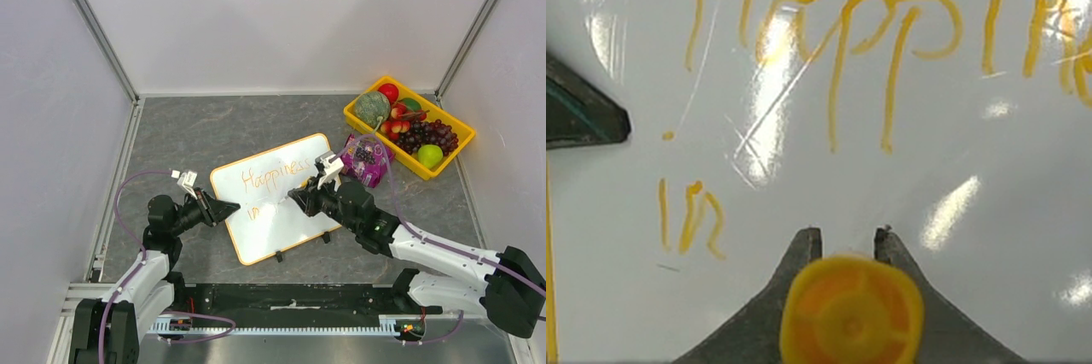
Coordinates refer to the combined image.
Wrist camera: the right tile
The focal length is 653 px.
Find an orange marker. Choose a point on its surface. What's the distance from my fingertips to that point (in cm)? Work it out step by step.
Where the fingertips would meet: at (849, 248), depth ≈ 14.9 cm
Orange marker: at (853, 326), depth ≈ 7.9 cm
Forward = object depth - fingertip depth = 7.9 - 14.9 = -7.0 cm
Right of the fingertips ≈ 0.1 cm
Down from the fingertips ≈ 0.1 cm
Straight-line distance = √(forward² + right² + down²) = √((-7.0)² + 0.1² + 0.1²) = 7.0 cm
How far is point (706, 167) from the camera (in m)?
0.25
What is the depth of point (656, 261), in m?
0.27
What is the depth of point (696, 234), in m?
0.26
